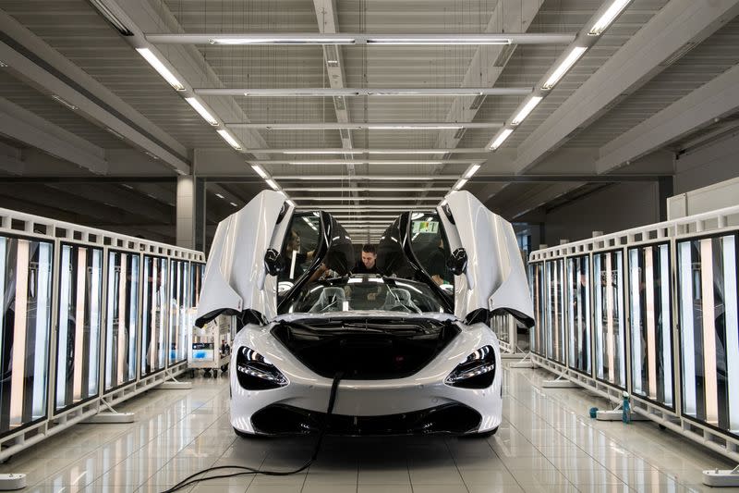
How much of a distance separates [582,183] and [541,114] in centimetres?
553

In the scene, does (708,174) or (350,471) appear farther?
(708,174)

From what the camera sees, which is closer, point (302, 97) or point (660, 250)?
point (660, 250)

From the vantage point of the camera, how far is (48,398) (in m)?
4.25

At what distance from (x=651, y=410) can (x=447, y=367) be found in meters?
2.40

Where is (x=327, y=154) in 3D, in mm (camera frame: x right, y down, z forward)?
(-982, -2136, 13867)

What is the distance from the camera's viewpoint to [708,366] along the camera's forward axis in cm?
389

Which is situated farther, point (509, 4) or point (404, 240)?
point (509, 4)

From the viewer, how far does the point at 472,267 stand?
4.38 m

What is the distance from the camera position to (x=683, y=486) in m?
3.33

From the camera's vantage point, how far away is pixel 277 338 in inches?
151

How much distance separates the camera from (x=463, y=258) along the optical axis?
441 centimetres

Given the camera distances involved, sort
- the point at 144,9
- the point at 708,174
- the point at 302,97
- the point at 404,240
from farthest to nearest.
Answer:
the point at 708,174, the point at 302,97, the point at 144,9, the point at 404,240

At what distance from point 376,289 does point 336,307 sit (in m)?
0.40

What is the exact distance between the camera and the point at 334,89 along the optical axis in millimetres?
6992

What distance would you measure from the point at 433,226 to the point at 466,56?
12.8 ft

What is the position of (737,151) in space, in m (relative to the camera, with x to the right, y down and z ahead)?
(7.02, -1.81, 11.32)

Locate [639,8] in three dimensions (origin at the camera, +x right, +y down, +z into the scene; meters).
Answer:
(3.21, -2.82, 7.04)

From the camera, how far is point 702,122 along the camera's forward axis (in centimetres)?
974

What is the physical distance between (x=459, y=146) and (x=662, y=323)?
9526 millimetres

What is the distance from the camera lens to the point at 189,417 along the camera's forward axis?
526 centimetres

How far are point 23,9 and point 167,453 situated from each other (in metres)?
5.75

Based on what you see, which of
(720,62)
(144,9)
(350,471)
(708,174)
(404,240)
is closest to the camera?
(350,471)
